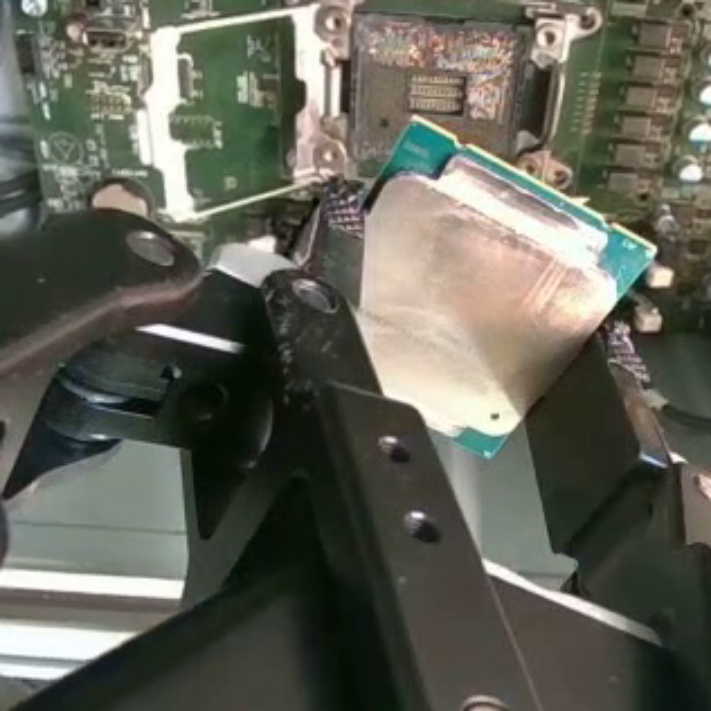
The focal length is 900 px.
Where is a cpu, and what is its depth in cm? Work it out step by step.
Position in the image: (480, 304)
Edge pixels: (363, 233), (574, 354)
Size in the image = sqrt((574 - 363)**2 + (354 - 233)**2) = 243 px
Real size ~ 4.1 cm
Distance from the camera = focal length * real size / size in the image = 900 * 4.1 / 243 = 15.2 cm
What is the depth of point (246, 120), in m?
0.313
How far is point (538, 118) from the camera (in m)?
0.309
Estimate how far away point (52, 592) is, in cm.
23.5
